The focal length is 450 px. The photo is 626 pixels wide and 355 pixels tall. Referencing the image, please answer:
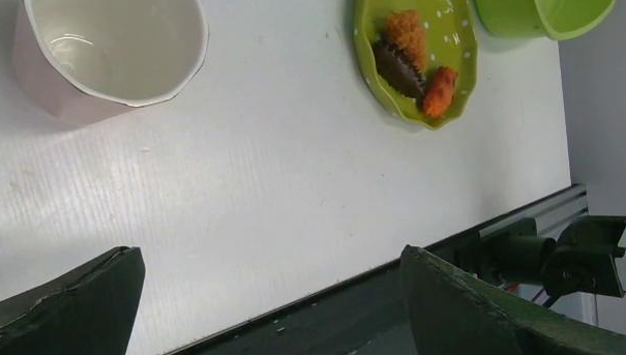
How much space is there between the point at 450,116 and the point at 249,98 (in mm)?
254

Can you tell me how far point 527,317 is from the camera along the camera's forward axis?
0.289 ft

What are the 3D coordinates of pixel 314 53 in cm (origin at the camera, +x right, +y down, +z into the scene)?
(0.0, -11.3, 42.0)

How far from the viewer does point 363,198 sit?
0.457 m

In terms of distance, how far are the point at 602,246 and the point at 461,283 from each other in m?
0.472

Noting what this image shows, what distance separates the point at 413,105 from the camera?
0.489 metres

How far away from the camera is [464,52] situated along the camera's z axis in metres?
0.553

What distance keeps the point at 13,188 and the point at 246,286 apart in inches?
7.31

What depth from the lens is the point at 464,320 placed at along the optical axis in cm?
10.2

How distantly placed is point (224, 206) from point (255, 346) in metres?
0.121

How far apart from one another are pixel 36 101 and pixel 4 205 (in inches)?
2.61

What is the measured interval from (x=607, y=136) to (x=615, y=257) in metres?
0.369

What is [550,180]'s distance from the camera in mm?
730

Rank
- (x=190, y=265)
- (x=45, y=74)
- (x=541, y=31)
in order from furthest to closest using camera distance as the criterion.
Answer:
(x=541, y=31), (x=190, y=265), (x=45, y=74)

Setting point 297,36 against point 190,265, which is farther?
point 297,36

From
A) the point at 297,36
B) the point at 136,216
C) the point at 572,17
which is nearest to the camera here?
the point at 136,216

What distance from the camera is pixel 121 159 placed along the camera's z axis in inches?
11.94

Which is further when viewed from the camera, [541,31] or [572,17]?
[572,17]

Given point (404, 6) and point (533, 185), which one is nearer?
point (404, 6)

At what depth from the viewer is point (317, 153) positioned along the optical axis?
0.419m

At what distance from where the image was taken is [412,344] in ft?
1.640

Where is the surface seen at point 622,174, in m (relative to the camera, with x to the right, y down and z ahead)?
(0.500, -0.004, 0.770)

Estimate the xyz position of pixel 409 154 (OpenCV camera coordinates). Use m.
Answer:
(0.103, -0.024, 0.504)
